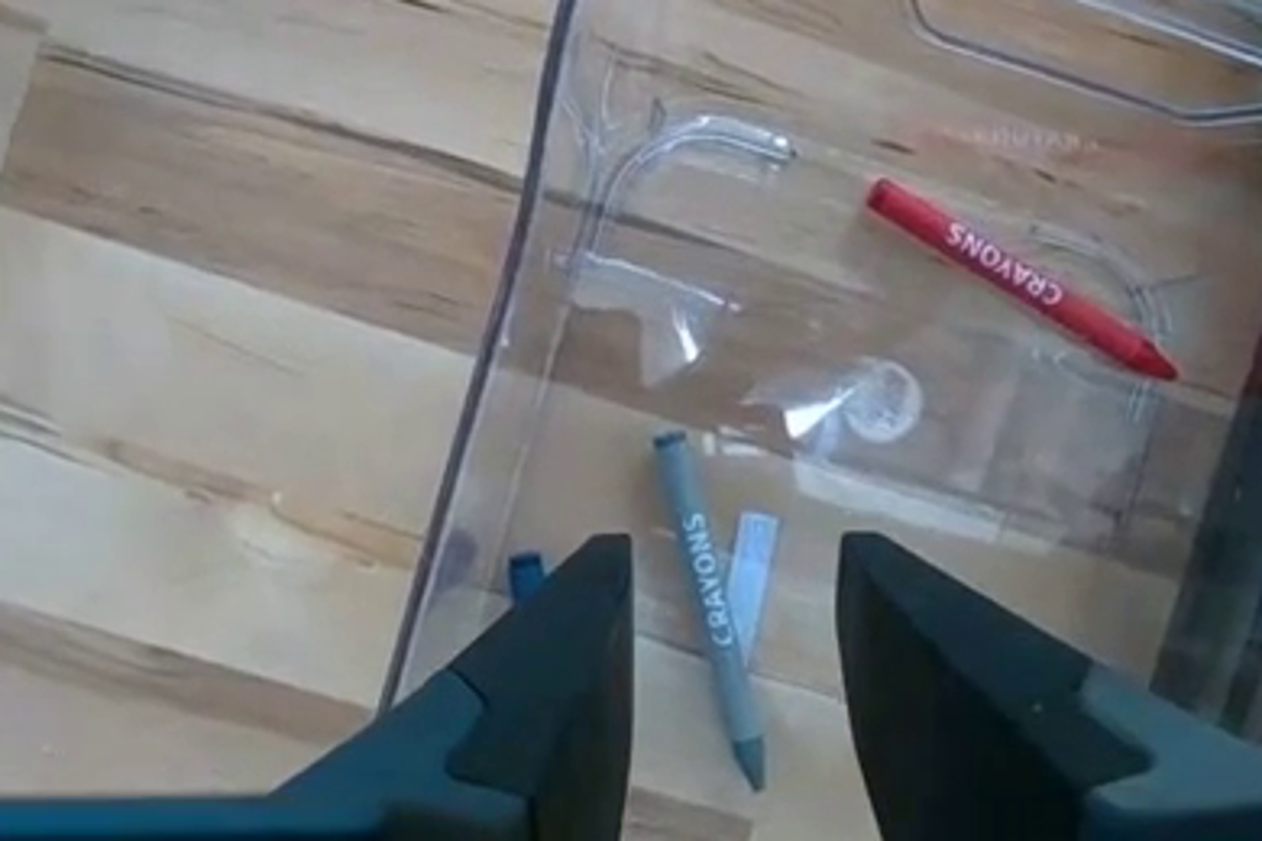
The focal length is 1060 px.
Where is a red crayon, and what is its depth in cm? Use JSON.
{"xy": [1020, 283], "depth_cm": 25.3}
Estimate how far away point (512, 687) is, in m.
0.07
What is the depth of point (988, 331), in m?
0.26
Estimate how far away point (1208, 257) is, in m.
0.27
